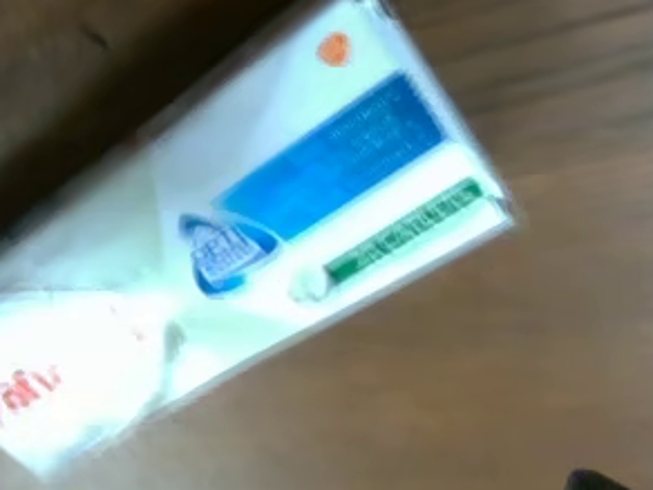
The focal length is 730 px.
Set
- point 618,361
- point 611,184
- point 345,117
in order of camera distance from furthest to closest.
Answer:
point 618,361
point 611,184
point 345,117

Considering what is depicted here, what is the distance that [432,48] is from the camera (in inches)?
5.56

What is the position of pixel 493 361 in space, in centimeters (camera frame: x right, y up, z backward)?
(3.9, -2.8, -18.1)

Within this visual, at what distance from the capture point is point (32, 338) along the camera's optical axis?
0.137 metres

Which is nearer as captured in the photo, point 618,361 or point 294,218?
point 294,218

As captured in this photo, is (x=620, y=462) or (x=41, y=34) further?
(x=620, y=462)

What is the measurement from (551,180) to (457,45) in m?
0.035

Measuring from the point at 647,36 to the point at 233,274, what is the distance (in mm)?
87

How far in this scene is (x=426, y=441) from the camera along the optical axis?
0.195 m

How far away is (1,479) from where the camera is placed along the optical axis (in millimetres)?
201

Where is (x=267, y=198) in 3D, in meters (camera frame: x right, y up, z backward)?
(-0.010, 0.008, -0.122)

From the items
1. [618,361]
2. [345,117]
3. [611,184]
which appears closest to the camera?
[345,117]

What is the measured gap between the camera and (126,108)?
0.470ft

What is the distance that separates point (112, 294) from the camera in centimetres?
13.1

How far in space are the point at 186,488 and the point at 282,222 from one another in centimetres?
11.3

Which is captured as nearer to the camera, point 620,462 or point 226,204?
point 226,204

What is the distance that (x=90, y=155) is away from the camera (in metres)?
0.148

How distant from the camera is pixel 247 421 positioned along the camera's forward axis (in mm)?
190

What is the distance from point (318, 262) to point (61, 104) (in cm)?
6.2

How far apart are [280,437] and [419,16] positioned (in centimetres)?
11.2

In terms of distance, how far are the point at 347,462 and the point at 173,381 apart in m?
0.073

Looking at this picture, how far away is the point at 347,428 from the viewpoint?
0.632ft

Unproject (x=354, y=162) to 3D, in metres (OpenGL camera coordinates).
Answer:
(0.004, 0.013, -0.120)
